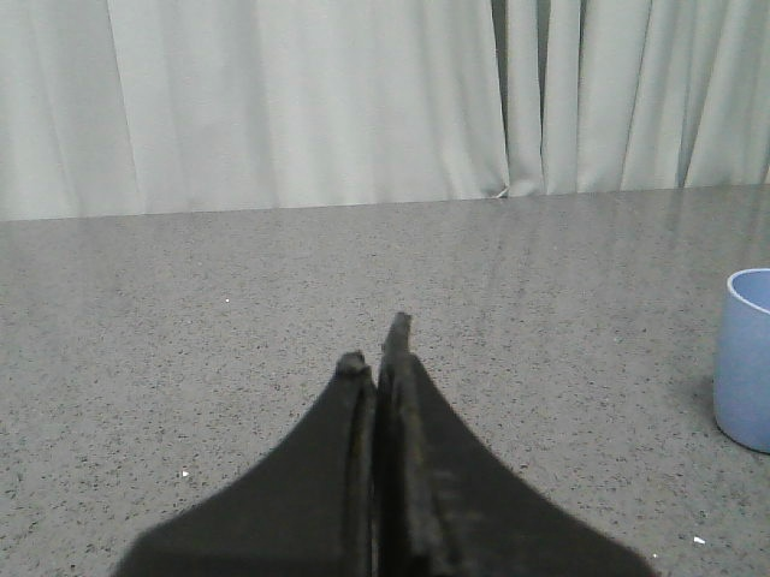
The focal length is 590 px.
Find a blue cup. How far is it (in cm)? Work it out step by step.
Position in the image: (741, 379)
Edges: (741, 271), (741, 444)
Size in the image = 444 - 271 = 173 px
True size ≈ 11.5 cm
Depth = focal length * true size / size in the image = 590 * 11.5 / 173 = 39.2 cm
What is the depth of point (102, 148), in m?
0.78
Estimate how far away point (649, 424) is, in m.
0.42
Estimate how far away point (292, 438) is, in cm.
8.5
